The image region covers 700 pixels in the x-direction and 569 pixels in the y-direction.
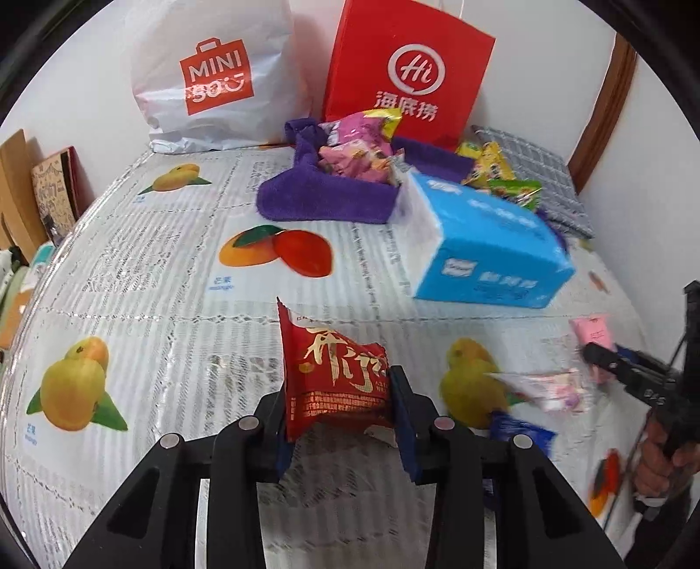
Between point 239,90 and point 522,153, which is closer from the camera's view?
point 239,90

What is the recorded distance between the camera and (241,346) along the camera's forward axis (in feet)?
0.445

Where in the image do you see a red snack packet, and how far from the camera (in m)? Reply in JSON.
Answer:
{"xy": [334, 379], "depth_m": 0.091}

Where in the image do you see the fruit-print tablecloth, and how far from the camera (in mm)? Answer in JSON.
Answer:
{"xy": [144, 272], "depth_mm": 151}

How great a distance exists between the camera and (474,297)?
0.610ft

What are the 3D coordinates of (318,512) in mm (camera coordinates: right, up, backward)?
(-11, -90, -90)

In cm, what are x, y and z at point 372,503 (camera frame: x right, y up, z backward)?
(1.2, -8.9, -9.6)

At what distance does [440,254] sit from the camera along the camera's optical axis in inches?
6.03

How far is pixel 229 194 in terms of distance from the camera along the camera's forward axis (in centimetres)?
22.4

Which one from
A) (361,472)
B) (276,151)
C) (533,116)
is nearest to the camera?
(361,472)

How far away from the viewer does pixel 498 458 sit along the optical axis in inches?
2.42

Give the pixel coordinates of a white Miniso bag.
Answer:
(210, 74)

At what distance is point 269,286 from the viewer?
0.540 ft

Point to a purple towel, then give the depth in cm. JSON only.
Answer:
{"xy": [320, 196], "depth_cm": 20.5}

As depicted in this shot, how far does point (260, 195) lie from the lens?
196mm

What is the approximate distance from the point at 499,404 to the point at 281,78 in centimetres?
40.0

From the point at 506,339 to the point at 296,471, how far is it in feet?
0.553

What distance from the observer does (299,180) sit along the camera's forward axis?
0.642 feet

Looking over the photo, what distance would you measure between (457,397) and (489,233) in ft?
0.349

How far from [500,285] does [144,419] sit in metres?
0.242

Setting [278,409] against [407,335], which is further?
[407,335]
